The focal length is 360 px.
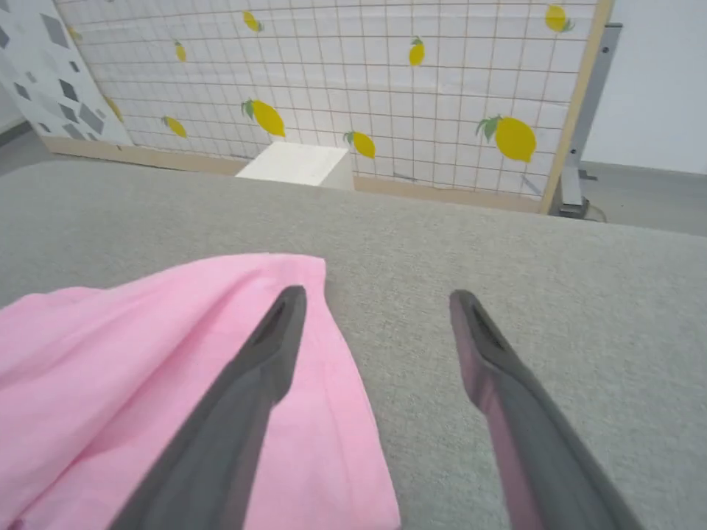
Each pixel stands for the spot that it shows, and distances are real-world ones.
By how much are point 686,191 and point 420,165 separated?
21.29 inches

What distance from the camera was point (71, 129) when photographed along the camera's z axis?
113.9 centimetres

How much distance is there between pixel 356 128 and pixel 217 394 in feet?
2.44

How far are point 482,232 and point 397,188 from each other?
1.764ft

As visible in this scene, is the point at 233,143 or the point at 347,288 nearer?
the point at 347,288

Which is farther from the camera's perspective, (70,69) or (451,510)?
(70,69)

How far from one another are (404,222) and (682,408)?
8.27 inches

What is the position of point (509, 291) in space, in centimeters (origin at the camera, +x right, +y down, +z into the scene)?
(10.4, 1.8, 23.9)

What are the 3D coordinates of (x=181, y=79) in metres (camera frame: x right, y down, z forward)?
(-0.398, -0.431, 0.843)

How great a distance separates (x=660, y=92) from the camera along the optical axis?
0.61 metres

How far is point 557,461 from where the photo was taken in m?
0.06

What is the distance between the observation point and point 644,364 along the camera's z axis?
0.642ft

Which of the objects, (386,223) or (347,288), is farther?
(386,223)

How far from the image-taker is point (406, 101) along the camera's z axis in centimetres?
66.6

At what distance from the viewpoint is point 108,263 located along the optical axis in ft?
1.01

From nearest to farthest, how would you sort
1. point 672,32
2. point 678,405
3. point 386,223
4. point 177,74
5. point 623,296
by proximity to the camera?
point 678,405 → point 623,296 → point 386,223 → point 672,32 → point 177,74

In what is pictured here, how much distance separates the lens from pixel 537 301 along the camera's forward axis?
0.23 meters

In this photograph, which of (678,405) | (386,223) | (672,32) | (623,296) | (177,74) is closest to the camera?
(678,405)

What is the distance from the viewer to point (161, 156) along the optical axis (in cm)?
106.5

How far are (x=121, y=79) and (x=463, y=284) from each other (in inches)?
41.62

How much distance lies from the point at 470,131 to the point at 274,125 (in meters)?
0.44

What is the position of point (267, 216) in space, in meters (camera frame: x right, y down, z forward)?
(-0.077, -0.043, 0.331)

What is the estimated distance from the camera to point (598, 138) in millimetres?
711
